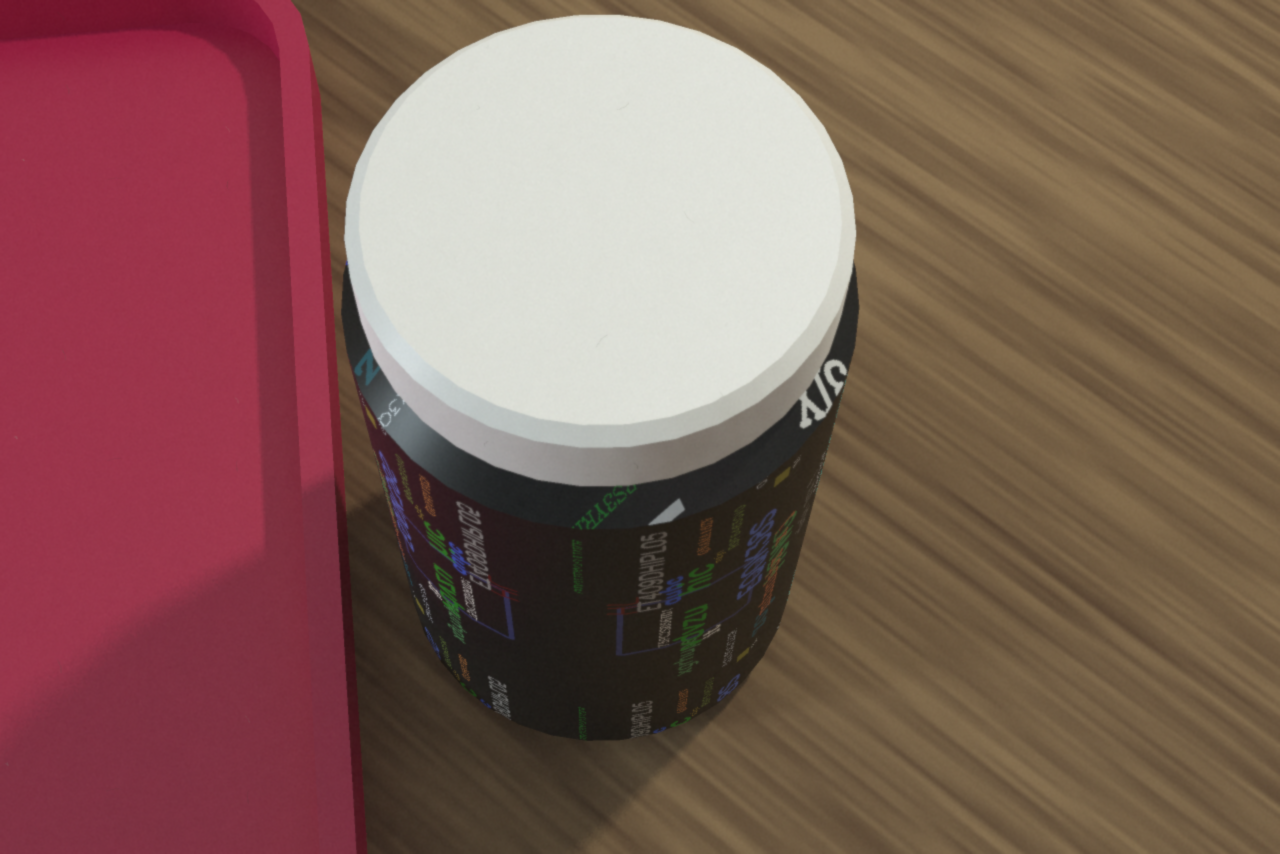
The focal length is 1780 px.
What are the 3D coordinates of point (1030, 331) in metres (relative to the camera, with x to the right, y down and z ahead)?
(0.077, -0.019, 0.353)

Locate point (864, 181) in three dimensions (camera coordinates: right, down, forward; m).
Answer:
(0.046, -0.051, 0.368)

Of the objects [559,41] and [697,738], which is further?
[697,738]

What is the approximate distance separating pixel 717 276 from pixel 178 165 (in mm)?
182

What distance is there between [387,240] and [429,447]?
2.7 centimetres

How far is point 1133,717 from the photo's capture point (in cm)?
31.8

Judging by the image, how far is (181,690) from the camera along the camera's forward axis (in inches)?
12.35

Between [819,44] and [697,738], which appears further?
[819,44]

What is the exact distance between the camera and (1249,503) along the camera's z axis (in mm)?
337

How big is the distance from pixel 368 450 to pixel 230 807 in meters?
0.072

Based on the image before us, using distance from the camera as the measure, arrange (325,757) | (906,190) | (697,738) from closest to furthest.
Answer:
(325,757), (697,738), (906,190)

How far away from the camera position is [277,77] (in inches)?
14.66

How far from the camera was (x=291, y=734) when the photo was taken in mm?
311

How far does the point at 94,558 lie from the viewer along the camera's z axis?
32.4cm

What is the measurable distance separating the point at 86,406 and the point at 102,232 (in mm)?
39

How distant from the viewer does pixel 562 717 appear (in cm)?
29.8

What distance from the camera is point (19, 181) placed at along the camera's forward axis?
360 mm

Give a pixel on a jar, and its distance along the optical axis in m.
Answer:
(600, 361), 0.212 m
